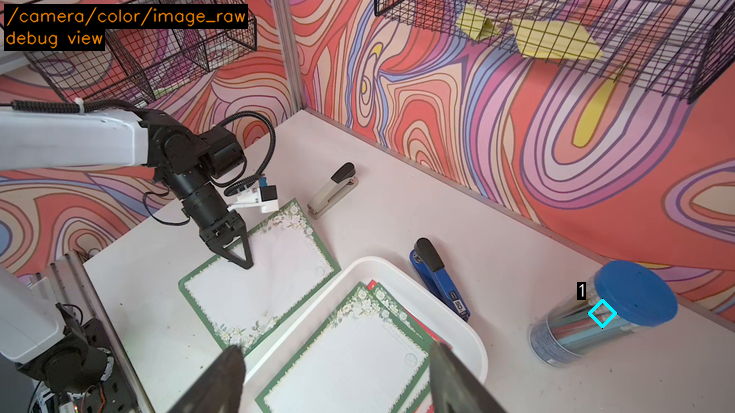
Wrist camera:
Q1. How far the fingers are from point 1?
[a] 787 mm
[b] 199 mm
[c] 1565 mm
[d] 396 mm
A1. d

